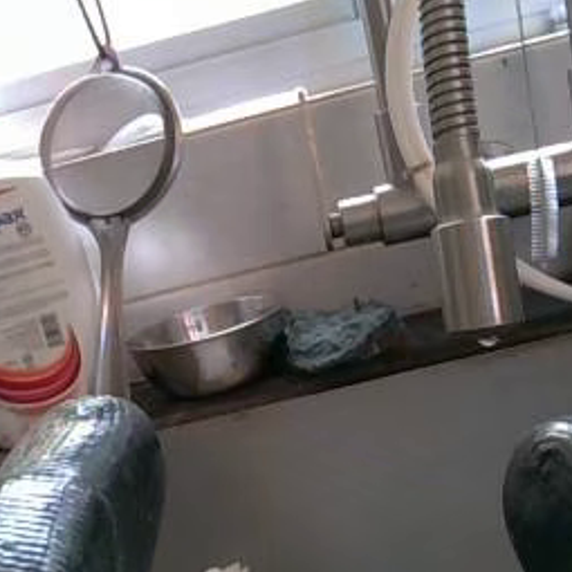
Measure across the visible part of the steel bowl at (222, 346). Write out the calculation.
Real span ≈ 7.5 cm
Endpoints: (141, 367), (282, 331)
Span in pixels = sqrt((282 - 141)^2 + (367 - 331)^2) = 146 px
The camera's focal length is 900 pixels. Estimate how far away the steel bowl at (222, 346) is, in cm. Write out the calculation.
Depth = focal length * real span / span in pixels = 900 * 7.5 / 146 = 46.2 cm
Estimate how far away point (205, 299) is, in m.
0.51
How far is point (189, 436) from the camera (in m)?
0.46
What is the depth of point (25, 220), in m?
0.44
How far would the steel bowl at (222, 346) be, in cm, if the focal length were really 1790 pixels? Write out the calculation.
Depth = focal length * real span / span in pixels = 1790 * 7.5 / 146 = 92.0 cm
